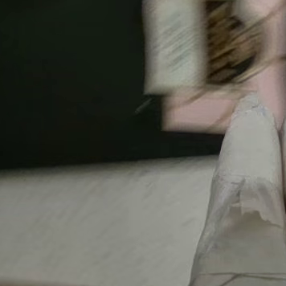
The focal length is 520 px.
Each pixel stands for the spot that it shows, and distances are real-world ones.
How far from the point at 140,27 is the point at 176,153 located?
0.234 feet

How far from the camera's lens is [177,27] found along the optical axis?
276 millimetres

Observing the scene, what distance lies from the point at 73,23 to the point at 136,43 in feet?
0.139

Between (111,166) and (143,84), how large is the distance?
0.170 feet

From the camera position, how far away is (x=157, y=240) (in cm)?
30.2

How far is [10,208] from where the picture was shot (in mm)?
348

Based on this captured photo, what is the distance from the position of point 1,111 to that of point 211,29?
0.148 metres

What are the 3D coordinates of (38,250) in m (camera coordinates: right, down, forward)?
(-0.065, 0.068, 0.343)

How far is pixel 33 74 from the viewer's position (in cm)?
32.6

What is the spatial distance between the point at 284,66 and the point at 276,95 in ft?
0.049

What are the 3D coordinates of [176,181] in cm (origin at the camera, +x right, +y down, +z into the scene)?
(2.0, 2.1, 29.2)

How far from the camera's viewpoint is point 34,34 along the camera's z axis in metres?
0.323

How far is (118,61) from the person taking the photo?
0.977 feet

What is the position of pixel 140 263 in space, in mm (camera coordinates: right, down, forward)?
(0, 72, 309)

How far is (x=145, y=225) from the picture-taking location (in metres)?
0.304

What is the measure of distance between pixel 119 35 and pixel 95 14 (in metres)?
0.019

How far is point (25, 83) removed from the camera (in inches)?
13.00

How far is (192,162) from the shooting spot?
28.6 cm
